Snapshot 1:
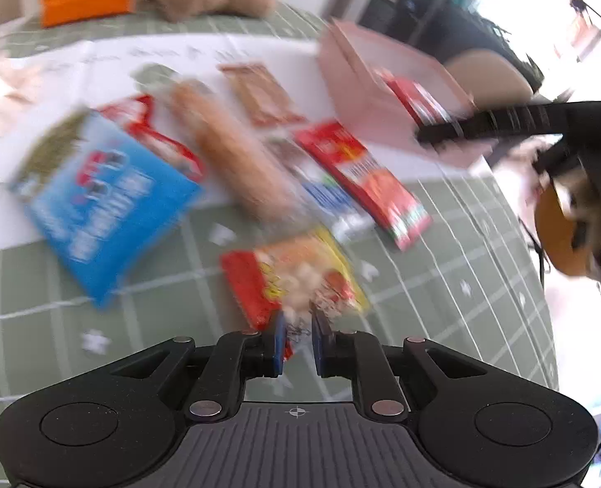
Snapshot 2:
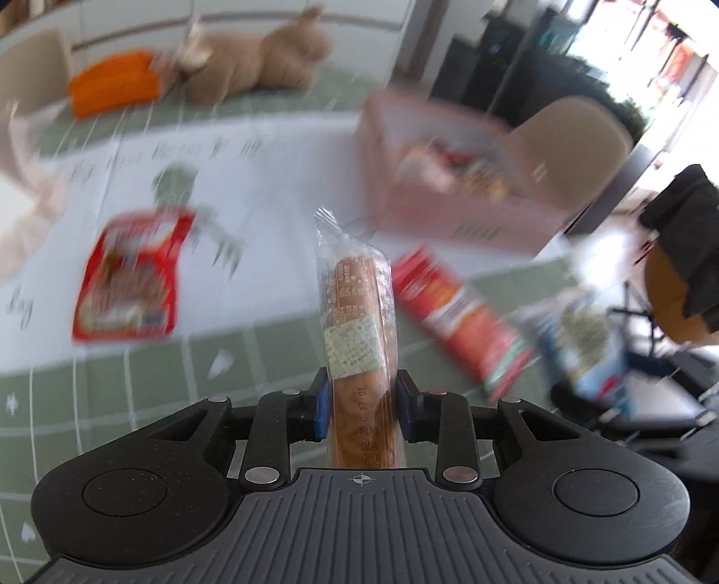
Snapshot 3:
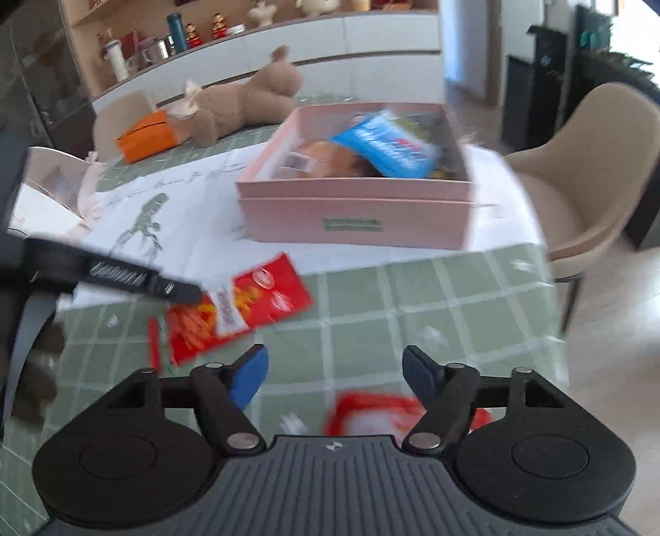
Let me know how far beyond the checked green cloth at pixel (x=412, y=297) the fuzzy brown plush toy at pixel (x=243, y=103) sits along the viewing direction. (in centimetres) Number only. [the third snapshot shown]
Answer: 24.2
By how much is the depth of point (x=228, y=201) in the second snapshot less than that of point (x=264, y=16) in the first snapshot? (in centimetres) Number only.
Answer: 11.8
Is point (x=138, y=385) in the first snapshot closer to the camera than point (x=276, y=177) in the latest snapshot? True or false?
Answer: True
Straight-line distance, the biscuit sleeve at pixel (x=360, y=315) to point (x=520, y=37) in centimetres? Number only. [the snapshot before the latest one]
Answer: 240.1
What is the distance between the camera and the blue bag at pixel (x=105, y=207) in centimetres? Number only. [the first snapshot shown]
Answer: 15.1
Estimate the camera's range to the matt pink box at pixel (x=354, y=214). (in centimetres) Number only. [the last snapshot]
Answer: 25.5
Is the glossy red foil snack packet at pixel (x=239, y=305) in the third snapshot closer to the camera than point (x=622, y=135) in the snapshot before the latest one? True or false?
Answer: True
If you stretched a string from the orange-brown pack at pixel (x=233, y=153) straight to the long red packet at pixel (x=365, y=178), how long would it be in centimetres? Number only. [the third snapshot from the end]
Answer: 12.1
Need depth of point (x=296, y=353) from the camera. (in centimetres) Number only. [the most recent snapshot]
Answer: 21.4
